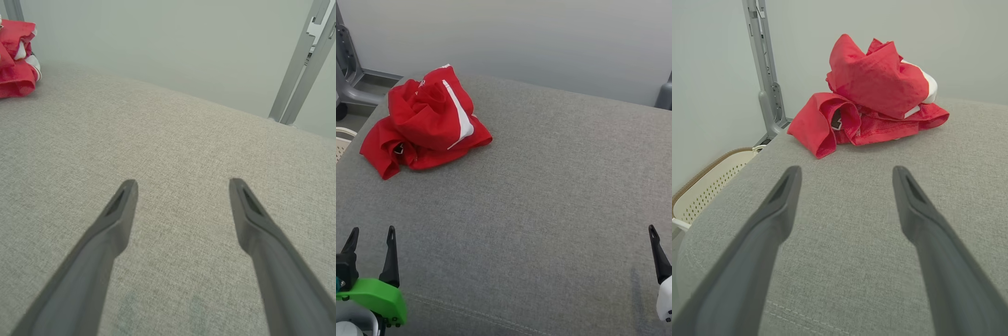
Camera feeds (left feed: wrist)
1. How far back from the lens is pixel (x=316, y=44) (centimeters)?
The camera is 53.4 cm from pixel (x=316, y=44).
2. How far back from the lens is pixel (x=60, y=243) (centimeters)?
The camera is 19.3 cm from pixel (x=60, y=243).
3. How far back from the lens is pixel (x=164, y=177) (centimeters)?
The camera is 25.0 cm from pixel (x=164, y=177).
